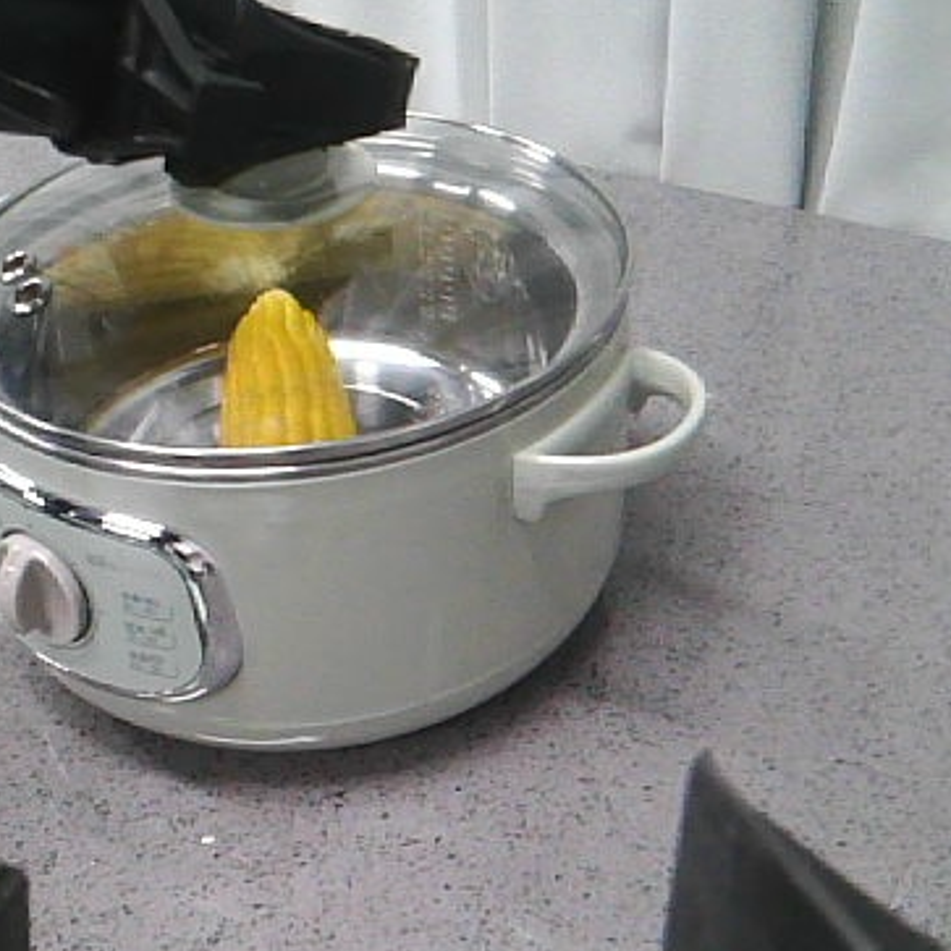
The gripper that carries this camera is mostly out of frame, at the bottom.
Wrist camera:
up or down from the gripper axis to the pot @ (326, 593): Down.
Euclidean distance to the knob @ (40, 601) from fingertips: 302 millimeters.
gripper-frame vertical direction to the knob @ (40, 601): Down.
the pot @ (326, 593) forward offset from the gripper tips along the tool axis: 256 millimeters.
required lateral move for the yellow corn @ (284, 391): Left.
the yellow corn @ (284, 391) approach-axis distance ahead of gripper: 355 millimeters.
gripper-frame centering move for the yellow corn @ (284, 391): Left 16 millimeters and down 38 millimeters.
